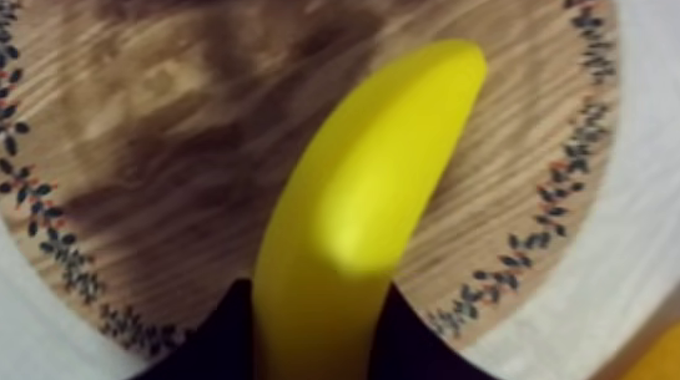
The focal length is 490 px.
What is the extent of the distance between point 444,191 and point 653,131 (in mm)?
135

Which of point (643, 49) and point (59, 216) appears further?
point (643, 49)

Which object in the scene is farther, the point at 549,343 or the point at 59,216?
the point at 549,343

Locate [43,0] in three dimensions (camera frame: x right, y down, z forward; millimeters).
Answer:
(-124, -79, 163)

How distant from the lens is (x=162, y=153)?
19.0 centimetres

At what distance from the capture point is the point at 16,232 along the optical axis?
18.0cm

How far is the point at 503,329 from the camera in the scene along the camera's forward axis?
241mm

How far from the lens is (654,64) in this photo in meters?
0.220

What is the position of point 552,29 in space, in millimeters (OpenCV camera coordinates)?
(98, -74, 199)

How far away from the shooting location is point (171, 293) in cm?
20.0

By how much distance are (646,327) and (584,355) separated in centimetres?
5.4

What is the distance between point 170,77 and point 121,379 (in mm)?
150

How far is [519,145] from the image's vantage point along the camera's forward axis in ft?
0.689

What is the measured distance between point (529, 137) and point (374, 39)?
0.083m

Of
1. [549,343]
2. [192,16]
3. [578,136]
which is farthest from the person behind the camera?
[549,343]

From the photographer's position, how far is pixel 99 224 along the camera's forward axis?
0.620 ft

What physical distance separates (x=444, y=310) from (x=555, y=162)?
8.7 centimetres

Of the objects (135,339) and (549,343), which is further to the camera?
(549,343)

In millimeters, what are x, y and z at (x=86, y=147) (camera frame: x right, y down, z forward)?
(-106, -18, 182)

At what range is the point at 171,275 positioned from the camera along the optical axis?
19.9 cm

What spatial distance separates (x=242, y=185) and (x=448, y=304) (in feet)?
0.356

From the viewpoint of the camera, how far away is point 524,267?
0.219 m

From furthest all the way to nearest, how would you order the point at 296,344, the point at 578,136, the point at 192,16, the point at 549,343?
the point at 549,343
the point at 578,136
the point at 192,16
the point at 296,344
